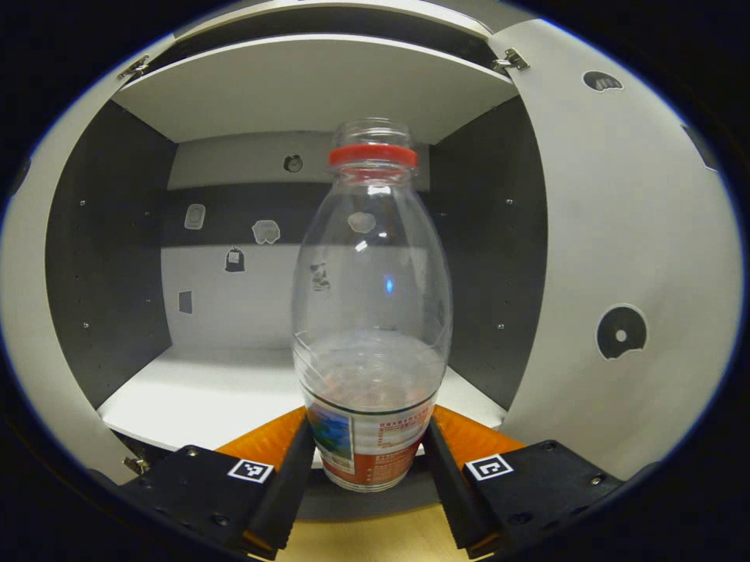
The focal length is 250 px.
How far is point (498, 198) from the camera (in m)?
0.25
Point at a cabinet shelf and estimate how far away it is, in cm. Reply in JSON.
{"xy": [195, 390], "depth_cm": 24.2}
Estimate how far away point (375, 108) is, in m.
0.29
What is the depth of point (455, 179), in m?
0.34
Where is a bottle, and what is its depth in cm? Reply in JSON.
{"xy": [371, 312], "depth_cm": 7.4}
